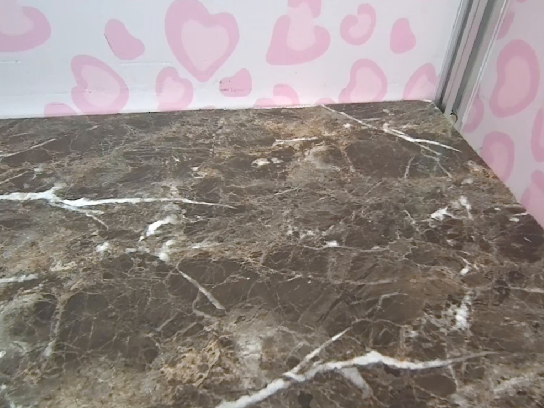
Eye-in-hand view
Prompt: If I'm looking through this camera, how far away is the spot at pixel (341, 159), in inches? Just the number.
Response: 13.6

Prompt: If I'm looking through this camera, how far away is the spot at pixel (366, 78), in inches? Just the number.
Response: 17.7

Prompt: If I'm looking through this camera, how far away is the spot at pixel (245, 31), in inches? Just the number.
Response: 16.2

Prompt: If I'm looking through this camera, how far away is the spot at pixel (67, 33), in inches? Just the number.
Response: 15.7

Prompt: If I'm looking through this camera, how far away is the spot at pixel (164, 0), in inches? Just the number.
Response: 15.3

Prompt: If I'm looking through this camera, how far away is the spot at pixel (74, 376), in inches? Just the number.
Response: 7.8

